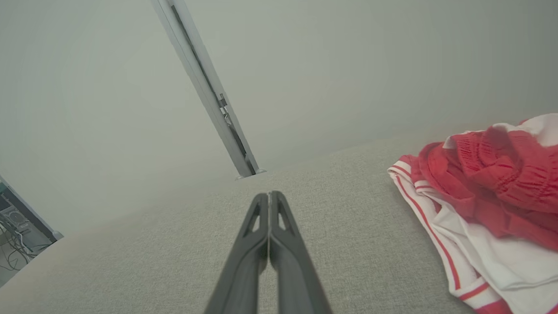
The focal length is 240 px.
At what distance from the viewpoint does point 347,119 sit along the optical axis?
2.250 ft

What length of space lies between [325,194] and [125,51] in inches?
26.09

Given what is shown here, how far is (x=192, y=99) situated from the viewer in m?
0.692

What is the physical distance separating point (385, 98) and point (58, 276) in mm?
795

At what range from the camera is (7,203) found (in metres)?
1.141

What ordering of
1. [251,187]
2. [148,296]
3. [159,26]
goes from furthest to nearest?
[159,26]
[251,187]
[148,296]

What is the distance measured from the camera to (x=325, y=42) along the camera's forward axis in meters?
0.608

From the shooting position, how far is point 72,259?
415 millimetres

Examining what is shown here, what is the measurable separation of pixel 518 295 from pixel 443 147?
15.0 centimetres

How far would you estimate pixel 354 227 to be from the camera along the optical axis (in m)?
0.250

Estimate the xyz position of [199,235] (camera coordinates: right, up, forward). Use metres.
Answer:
(-0.113, -0.112, 0.330)

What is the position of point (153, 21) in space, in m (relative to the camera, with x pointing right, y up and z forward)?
(-0.314, 0.337, 0.612)

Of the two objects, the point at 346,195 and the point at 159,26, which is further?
the point at 159,26

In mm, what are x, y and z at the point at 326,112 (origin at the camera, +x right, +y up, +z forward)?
(129, 119, 682)

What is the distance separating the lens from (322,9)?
57.9 centimetres

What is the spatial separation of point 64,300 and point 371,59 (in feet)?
2.464

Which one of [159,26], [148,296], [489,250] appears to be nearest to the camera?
[489,250]

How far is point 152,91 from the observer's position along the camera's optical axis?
68.7 cm

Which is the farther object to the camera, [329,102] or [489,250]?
[329,102]

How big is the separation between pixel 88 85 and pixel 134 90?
0.142m

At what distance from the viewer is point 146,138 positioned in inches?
29.62

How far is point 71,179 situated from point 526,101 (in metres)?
1.417

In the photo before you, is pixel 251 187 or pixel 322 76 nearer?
pixel 251 187
